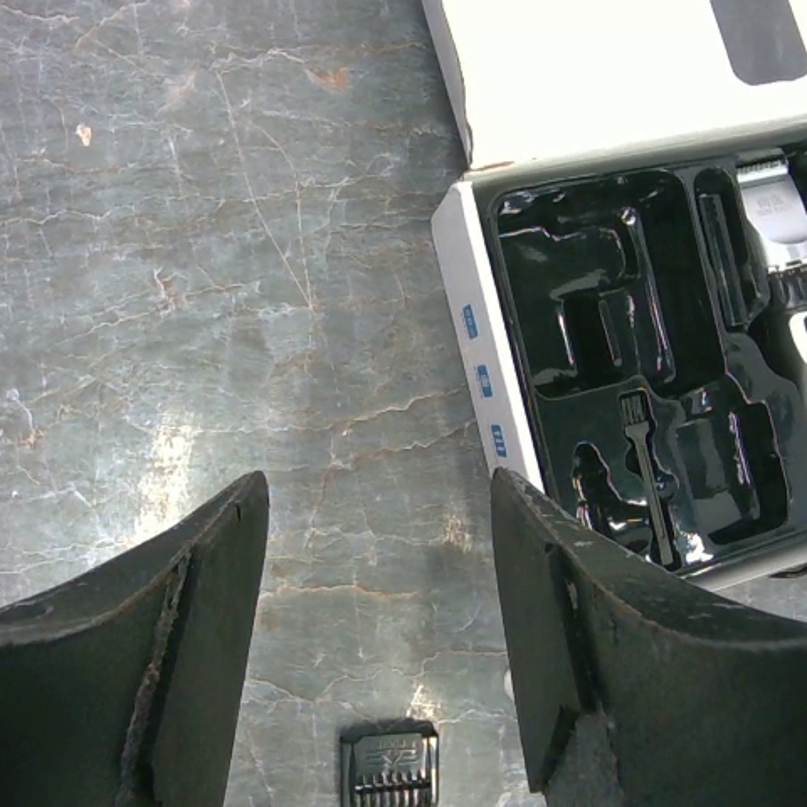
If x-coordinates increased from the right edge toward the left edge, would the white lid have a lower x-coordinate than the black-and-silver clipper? no
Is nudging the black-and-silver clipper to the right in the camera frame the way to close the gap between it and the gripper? no
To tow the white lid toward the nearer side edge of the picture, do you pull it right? yes
